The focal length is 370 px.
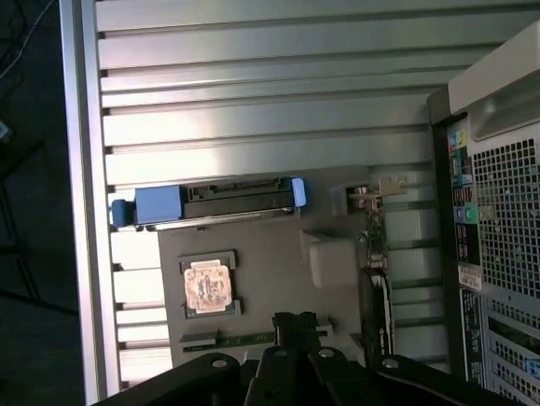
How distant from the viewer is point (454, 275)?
1.168ft

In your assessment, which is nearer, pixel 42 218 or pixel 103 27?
pixel 103 27

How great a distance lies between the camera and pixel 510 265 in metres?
0.28

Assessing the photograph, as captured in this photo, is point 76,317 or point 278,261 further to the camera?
point 76,317

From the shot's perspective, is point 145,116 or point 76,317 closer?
point 145,116

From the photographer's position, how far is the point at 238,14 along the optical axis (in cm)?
37.6

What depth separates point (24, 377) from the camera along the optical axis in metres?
1.19

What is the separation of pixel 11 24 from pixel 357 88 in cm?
135.0

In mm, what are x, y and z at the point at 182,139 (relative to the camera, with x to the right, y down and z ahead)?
(-89, -64, 373)

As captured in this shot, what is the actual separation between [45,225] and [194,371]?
1.30 meters

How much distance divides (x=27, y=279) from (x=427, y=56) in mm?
1243

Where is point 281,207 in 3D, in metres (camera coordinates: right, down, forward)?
(0.007, 0.003, 0.218)

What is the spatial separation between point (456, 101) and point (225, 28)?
0.769 ft

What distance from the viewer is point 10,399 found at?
1.19 metres

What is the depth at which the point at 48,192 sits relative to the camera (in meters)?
1.19

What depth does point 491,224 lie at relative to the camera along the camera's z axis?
297 mm

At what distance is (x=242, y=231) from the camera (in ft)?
1.19

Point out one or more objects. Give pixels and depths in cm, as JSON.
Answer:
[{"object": "ram", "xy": [230, 341], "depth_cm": 35.1}]
